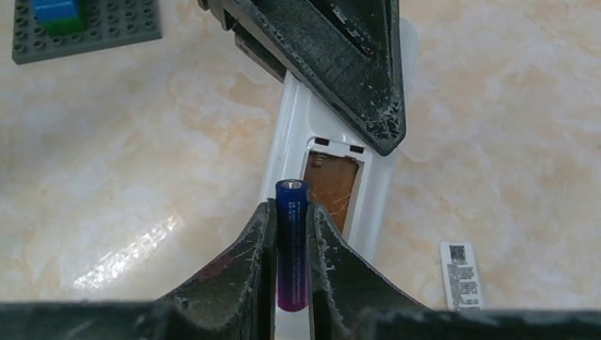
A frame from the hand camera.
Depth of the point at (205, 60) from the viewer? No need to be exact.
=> Depth: 41cm.
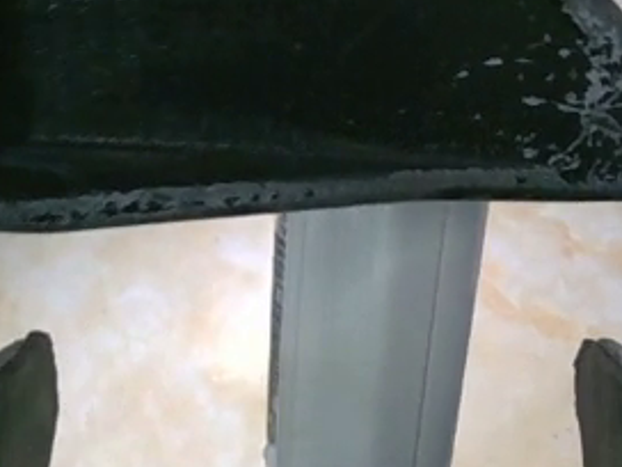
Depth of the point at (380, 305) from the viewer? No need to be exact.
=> Depth: 12cm.
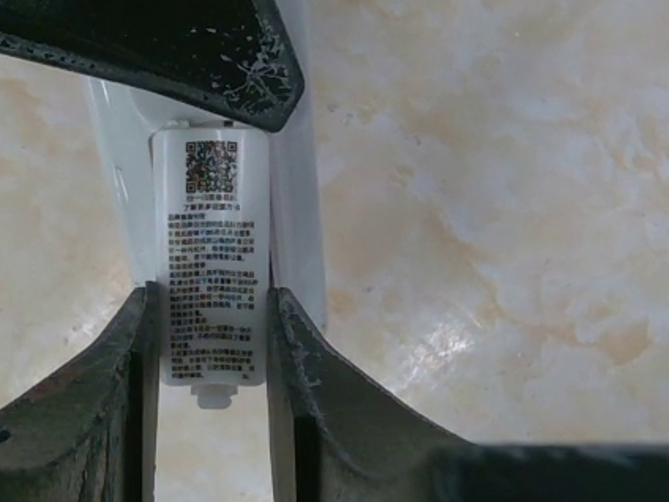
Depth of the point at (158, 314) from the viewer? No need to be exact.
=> Depth: 14cm.
